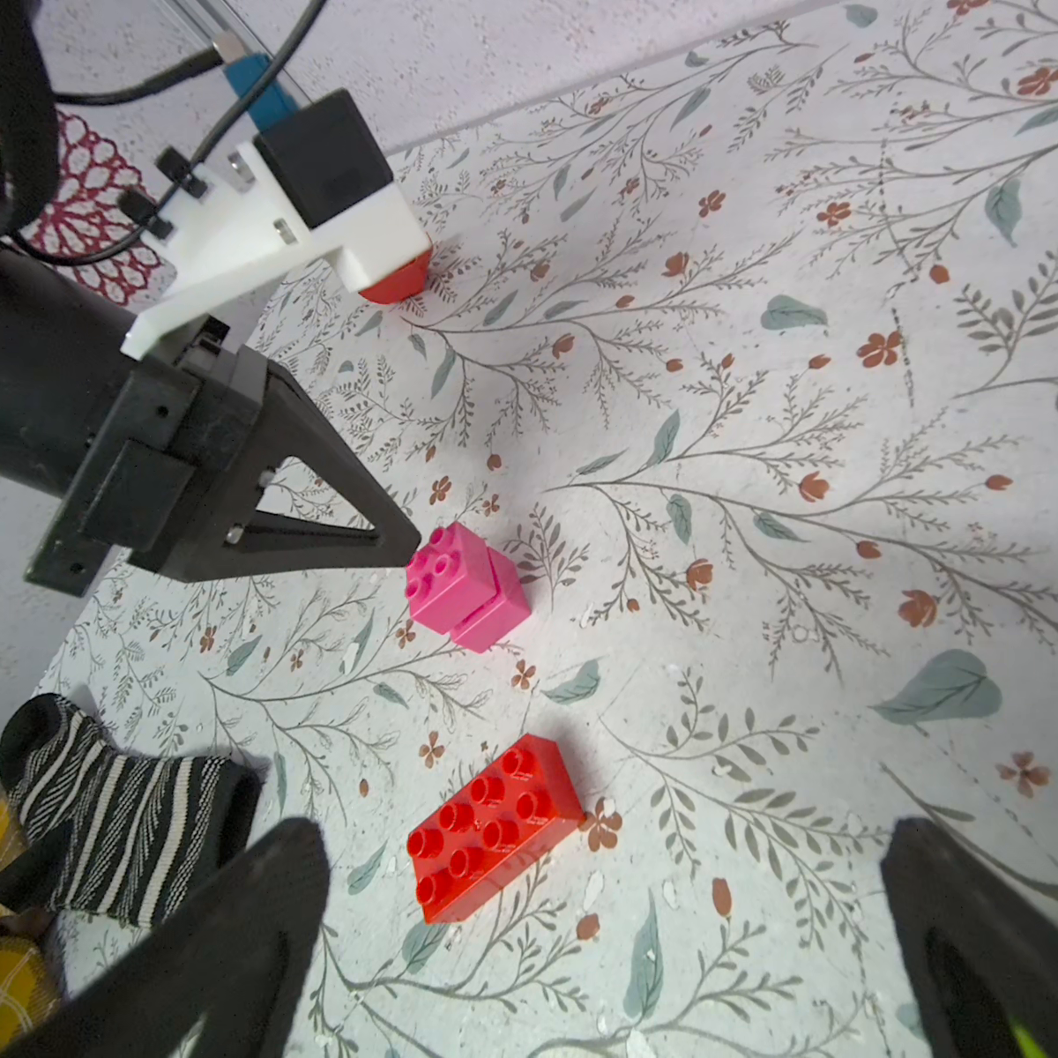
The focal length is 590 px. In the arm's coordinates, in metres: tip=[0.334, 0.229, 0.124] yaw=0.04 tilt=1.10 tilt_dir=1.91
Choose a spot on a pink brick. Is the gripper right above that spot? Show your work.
Pink brick: pixel (502, 611)
Where the gripper would land: (797, 884)
Offset right in the picture ~ -0.108 m
Offset up in the picture ~ 0.098 m
Picture right, in the arm's axes = (cos(yaw), sin(yaw)) = (cos(0.04), sin(0.04)) = (0.999, 0.040)
Picture up, in the arm's axes = (-sin(yaw), cos(yaw)) = (-0.040, 0.999)
Move = offset right * picture right + offset up * picture up = -0.108 * (0.999, 0.040) + 0.098 * (-0.040, 0.999) = (-0.112, 0.094) m
New position = tip + move = (0.334, 0.229) + (-0.112, 0.094) = (0.222, 0.323) m
Length of the move = sqrt((-0.112)**2 + 0.094**2) = 0.146 m
Lined up (within 0.02 m)? 0.146 >= 0.02, so no
